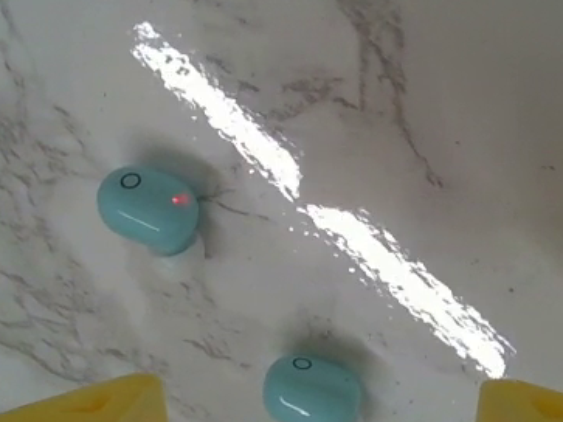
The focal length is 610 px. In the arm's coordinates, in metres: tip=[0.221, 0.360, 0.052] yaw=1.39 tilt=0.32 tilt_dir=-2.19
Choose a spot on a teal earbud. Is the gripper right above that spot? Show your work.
Teal earbud: pixel (148, 205)
Going straight down, the gripper lands at: (376, 280)
Offset right in the picture ~ -0.045 m
Offset up in the picture ~ 0.016 m
Picture right, in the arm's axes = (cos(yaw), sin(yaw)) = (cos(1.39), sin(1.39)) = (0.180, 0.984)
Picture up, in the arm's axes = (-sin(yaw), cos(yaw)) = (-0.984, 0.180)
Move = offset right * picture right + offset up * picture up = -0.045 * (0.180, 0.984) + 0.016 * (-0.984, 0.180) = (-0.024, -0.041) m
New position = tip + move = (0.221, 0.360) + (-0.024, -0.041) = (0.197, 0.319) m
Distance to move = sqrt((-0.024)**2 + (-0.041)**2) = 0.048 m
Lined up (within 0.02 m)? 0.048 >= 0.02, so no
